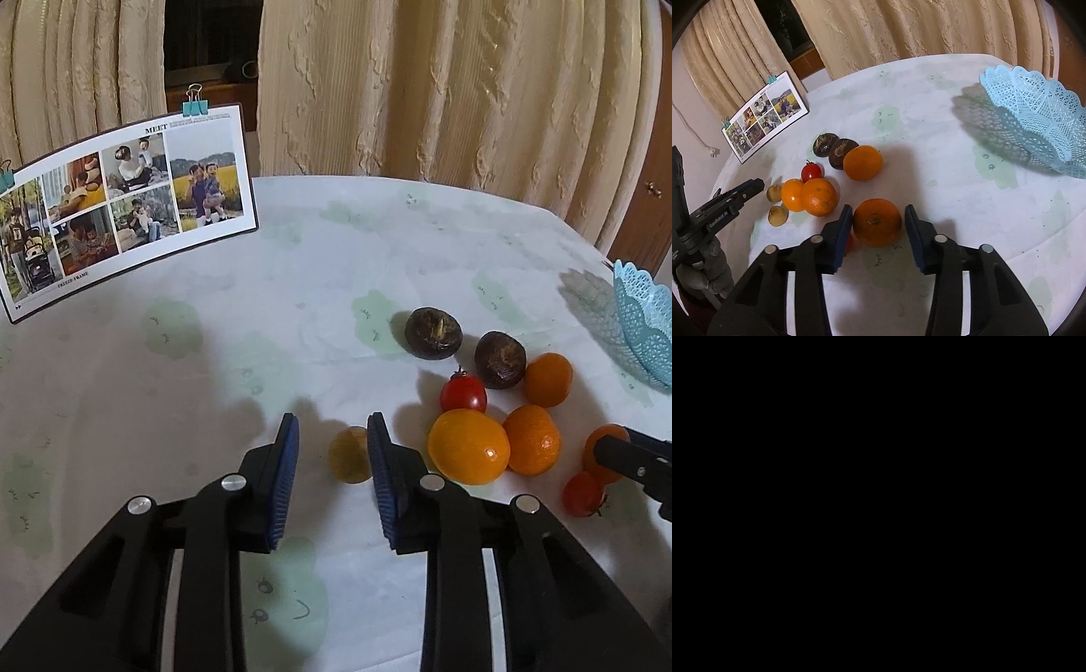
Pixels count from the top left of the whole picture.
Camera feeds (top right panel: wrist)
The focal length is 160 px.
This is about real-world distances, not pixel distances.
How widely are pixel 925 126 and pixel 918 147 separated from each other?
1.56 inches

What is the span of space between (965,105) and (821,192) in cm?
22.7

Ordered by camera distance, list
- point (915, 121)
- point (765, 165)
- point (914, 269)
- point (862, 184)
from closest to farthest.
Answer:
point (914, 269) → point (862, 184) → point (915, 121) → point (765, 165)

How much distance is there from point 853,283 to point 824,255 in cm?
6.8

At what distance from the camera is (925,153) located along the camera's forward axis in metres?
0.170

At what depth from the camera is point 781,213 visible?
169mm

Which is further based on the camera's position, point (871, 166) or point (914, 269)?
point (871, 166)

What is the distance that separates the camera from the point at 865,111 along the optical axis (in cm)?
27.4

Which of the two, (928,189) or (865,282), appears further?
(928,189)

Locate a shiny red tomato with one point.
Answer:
[812, 172]

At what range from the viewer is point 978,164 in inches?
5.41

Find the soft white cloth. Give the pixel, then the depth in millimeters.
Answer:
(930,116), 206 millimeters

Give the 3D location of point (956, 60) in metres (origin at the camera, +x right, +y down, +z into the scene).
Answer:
(0.220, -0.303, 0.322)

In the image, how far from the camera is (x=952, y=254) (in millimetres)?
62

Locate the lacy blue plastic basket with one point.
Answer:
[1034, 103]

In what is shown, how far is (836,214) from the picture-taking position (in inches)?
6.26

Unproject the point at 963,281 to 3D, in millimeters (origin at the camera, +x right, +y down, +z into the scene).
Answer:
(64, 83, 83)

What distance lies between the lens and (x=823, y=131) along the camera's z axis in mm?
282

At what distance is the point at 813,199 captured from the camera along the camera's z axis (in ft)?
0.470

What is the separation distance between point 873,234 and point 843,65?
2.308 feet
